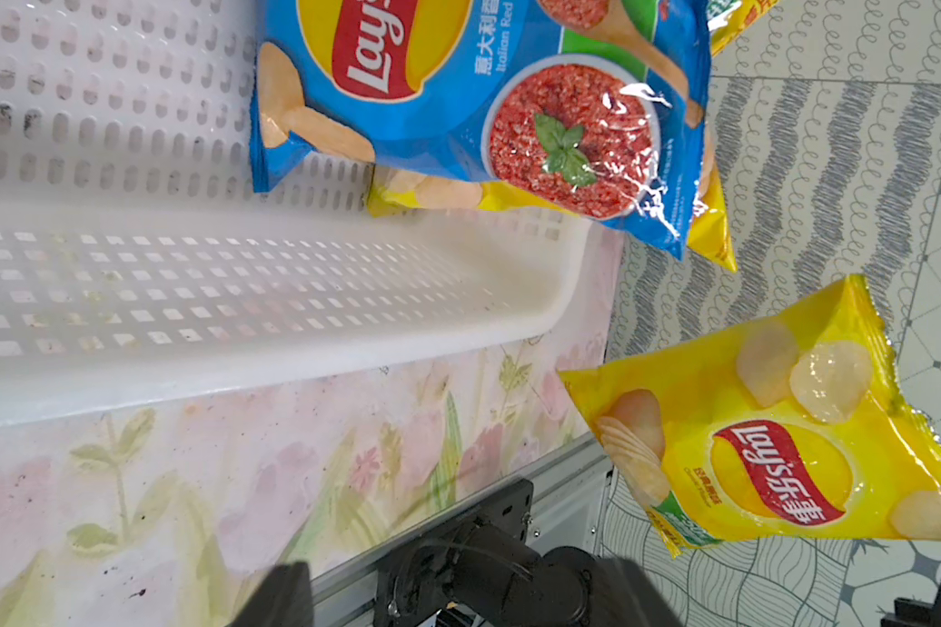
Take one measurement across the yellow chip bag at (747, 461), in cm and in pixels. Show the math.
Physical span ≈ 15.6 cm
Endpoints: (635, 499), (911, 408)
Apparent span = √((911 − 635)² + (499 − 408)²) = 291 px
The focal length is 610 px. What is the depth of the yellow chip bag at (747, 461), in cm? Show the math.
Depth = focal length × physical span ÷ apparent span = 610 × 15.6 ÷ 291 = 32.7 cm
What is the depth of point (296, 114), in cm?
26.5
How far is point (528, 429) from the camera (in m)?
0.594
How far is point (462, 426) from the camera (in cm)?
50.8
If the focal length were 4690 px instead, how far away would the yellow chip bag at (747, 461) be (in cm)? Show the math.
Depth = focal length × physical span ÷ apparent span = 4690 × 15.6 ÷ 291 = 251.4 cm
